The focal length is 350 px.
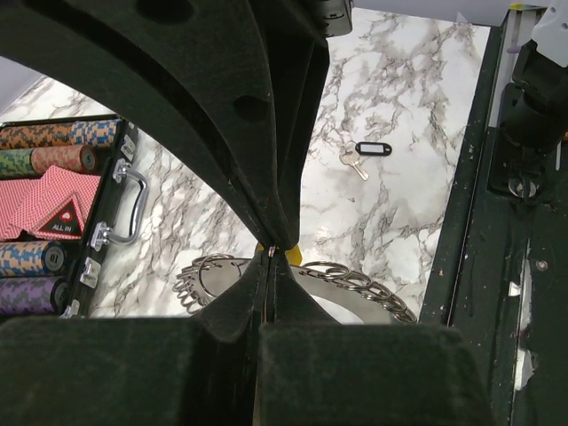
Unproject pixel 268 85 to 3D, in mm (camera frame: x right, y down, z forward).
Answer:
(-4, -27, 71)

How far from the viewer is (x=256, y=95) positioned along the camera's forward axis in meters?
0.073

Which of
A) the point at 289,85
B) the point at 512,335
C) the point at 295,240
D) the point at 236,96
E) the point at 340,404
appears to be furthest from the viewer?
the point at 512,335

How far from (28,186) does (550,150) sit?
668mm

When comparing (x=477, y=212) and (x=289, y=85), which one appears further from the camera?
(x=477, y=212)

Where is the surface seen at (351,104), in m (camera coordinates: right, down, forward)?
(0.096, -0.168, 0.515)

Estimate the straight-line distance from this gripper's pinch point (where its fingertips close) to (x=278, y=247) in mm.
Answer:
8

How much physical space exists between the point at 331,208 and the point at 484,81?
1.068ft

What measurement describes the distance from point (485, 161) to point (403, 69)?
0.203 metres

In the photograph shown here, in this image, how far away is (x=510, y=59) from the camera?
0.538 meters

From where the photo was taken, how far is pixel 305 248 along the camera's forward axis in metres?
0.401

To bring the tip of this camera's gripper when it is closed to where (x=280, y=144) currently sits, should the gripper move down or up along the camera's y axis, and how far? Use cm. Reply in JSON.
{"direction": "up", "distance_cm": 4.3}

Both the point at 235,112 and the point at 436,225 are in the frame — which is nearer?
the point at 235,112

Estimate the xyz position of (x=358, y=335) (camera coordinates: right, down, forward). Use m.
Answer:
(0.007, 0.011, 0.033)

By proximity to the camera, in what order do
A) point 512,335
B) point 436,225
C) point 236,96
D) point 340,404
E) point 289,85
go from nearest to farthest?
1. point 340,404
2. point 236,96
3. point 289,85
4. point 512,335
5. point 436,225

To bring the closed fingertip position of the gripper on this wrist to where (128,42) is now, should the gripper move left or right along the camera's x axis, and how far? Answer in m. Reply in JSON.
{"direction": "left", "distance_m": 0.023}

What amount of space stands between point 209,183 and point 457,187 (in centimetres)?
39.7

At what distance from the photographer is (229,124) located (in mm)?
84

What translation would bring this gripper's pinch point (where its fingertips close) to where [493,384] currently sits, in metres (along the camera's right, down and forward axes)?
(0.197, 0.135, 0.166)

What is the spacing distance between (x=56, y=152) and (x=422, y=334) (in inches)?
20.86

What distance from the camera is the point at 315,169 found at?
18.07 inches

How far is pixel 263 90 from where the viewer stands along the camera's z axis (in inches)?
2.84

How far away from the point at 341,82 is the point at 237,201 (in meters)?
0.483

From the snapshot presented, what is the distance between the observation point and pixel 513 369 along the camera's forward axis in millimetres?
319

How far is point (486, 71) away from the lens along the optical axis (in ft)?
1.737

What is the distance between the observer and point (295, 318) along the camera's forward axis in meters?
0.080

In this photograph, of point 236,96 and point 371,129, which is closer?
point 236,96
